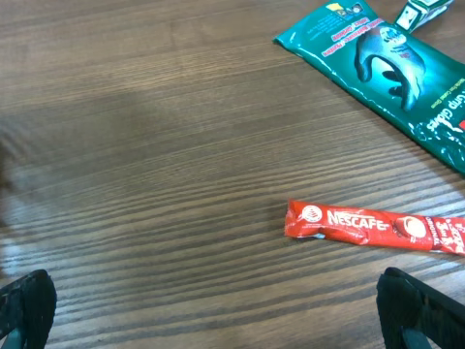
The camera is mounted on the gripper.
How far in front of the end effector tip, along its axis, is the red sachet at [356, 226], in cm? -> Close to 13.3 cm.
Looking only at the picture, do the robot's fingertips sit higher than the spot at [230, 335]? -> Yes.
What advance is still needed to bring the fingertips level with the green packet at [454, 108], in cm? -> Roughly 22.9 cm ahead of the tips.
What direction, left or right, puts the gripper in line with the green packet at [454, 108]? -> The green packet at [454, 108]? right.
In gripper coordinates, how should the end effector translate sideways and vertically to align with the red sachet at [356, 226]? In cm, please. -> Move the gripper 10.8 cm to the right and 7.2 cm down.
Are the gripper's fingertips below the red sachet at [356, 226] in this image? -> Yes.
